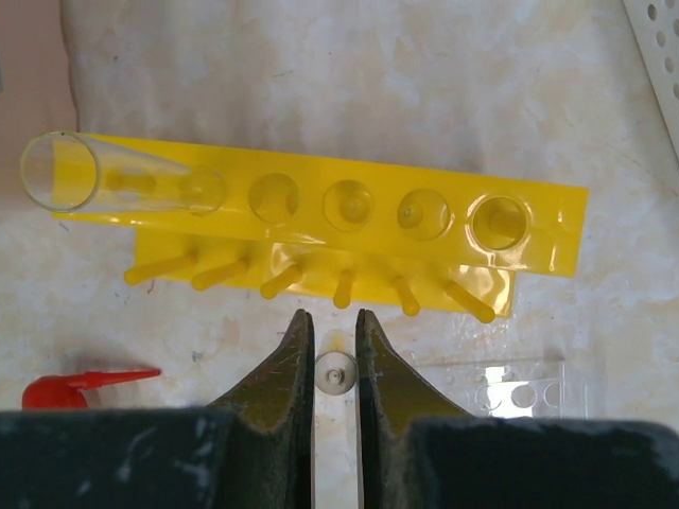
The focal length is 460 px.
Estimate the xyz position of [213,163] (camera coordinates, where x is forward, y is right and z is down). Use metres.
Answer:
(0.197, -0.053, -0.038)

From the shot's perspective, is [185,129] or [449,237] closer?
[449,237]

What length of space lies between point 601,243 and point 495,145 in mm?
88

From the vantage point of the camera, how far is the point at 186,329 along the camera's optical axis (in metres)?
0.298

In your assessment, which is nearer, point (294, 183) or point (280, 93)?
point (294, 183)

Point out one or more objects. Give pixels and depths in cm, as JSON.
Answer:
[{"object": "yellow rack", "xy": [530, 227], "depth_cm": 18.8}]

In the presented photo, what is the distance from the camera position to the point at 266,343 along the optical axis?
0.295 metres

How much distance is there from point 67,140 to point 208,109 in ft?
0.650

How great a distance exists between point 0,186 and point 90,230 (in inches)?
3.47

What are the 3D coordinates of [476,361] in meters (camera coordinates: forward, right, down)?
(0.287, 0.087, 0.068)

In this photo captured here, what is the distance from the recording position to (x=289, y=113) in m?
0.282

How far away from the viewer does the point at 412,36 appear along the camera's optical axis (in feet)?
0.894

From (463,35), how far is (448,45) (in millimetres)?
10

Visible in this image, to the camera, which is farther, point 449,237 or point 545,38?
point 545,38

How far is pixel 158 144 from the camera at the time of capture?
19.7cm

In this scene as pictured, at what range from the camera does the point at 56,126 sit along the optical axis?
0.847 ft

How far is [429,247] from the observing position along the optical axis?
19.2 centimetres

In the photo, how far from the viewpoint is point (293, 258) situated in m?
0.276
